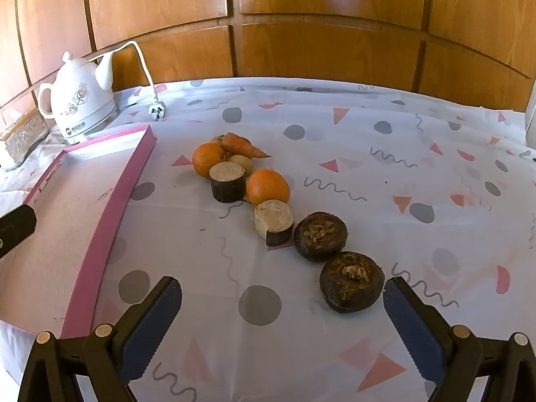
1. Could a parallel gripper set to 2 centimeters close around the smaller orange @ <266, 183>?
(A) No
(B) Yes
(A) No
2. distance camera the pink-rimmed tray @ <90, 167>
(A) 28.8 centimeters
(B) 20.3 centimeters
(A) 28.8 centimeters
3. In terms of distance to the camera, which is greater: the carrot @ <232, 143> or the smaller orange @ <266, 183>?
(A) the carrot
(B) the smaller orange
(A) the carrot
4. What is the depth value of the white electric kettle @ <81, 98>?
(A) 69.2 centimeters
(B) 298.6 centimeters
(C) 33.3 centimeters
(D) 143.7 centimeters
(C) 33.3 centimeters
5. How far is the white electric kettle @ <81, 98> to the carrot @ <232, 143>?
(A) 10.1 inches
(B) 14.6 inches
(B) 14.6 inches
